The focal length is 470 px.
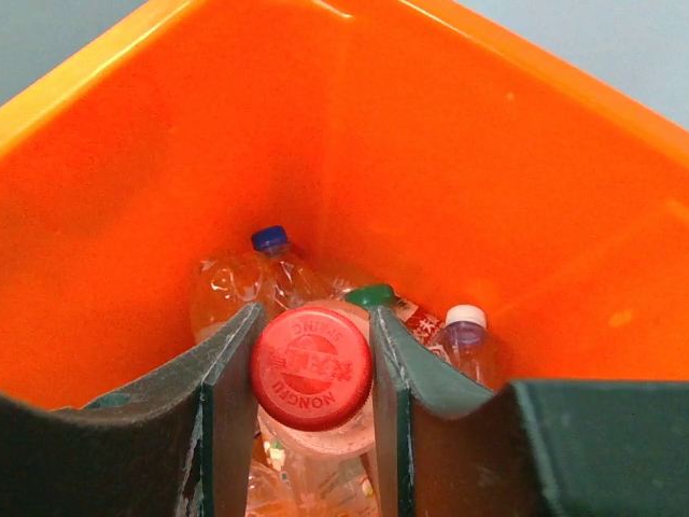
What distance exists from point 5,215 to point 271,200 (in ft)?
0.642

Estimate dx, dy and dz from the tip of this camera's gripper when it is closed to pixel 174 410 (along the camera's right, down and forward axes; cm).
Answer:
(-1.7, 0.4, -8.2)

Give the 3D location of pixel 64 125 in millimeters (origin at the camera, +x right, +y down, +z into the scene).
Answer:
(-111, -53, 182)

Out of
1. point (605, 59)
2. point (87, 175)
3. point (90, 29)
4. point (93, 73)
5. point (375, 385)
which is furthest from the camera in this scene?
point (90, 29)

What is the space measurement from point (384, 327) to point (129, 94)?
16.2 cm

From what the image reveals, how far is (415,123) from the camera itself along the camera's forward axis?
0.263m

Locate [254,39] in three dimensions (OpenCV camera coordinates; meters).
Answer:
(-0.048, -0.117, 0.247)

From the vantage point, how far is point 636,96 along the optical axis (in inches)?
18.43

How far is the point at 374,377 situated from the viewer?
12.5 cm

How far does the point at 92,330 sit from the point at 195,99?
0.139 meters

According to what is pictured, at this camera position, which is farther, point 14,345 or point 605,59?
point 605,59

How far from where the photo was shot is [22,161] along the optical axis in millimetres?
173

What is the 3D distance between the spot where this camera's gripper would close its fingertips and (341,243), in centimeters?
24.4

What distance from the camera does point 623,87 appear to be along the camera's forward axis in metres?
0.472

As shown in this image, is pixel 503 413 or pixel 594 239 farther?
pixel 594 239

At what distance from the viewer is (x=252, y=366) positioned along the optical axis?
0.388ft

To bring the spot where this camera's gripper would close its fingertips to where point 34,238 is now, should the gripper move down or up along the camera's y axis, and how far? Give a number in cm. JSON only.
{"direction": "up", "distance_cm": 2.6}

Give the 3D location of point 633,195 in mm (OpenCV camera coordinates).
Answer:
(136, -30, 219)

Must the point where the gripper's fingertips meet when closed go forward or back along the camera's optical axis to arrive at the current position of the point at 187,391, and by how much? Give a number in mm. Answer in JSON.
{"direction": "back", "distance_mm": 71}

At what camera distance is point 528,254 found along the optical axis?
0.287 metres

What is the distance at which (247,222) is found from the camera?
349 millimetres

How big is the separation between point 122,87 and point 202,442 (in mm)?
172

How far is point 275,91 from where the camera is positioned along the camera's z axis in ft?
0.914

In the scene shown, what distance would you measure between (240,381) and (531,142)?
18.8 centimetres

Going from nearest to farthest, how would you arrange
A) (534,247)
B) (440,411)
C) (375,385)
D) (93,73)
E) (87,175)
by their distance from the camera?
(440,411) < (375,385) < (93,73) < (87,175) < (534,247)

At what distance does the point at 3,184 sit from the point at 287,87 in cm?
16.1
